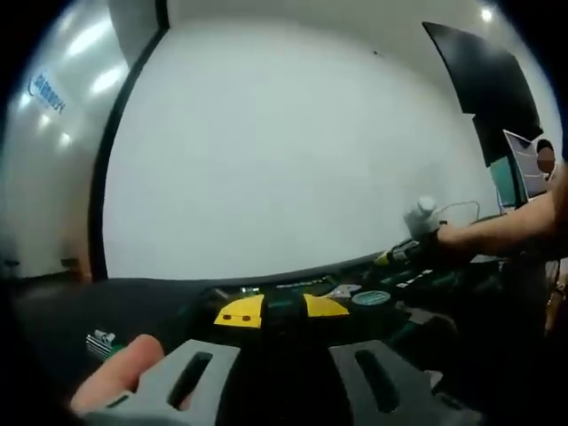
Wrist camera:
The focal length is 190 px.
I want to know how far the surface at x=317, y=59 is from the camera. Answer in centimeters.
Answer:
around 81.0 cm
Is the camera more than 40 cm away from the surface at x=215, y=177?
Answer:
yes
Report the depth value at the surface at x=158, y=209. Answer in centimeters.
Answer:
around 53.4 cm
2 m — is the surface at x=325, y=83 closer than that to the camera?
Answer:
yes
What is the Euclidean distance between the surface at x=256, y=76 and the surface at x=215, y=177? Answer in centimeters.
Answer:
around 52.1 cm
